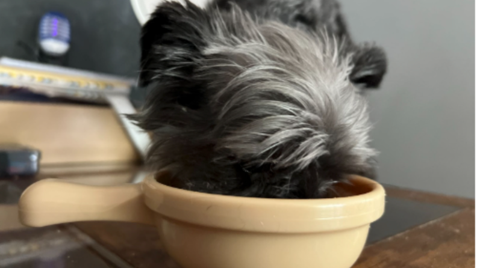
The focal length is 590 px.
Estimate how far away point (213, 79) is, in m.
0.419
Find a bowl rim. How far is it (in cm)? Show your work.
Pixel: (265, 209)
Endpoints: (146, 204), (382, 213)
Apparent size = sqrt((382 - 146)^2 + (213 - 204)^2) = 236 px
Physical size: about 12.2 cm
Distance = focal length * physical size / apparent size = 590 * 12.2 / 236 = 30.5 cm
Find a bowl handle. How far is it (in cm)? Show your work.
Pixel: (81, 203)
Endpoints: (18, 203), (151, 210)
Apparent size = sqrt((151 - 18)^2 + (210 - 203)^2) = 133 px
Physical size: about 7.7 cm
Distance = focal length * physical size / apparent size = 590 * 7.7 / 133 = 34.2 cm
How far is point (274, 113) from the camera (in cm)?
37.4
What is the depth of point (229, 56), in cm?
42.1
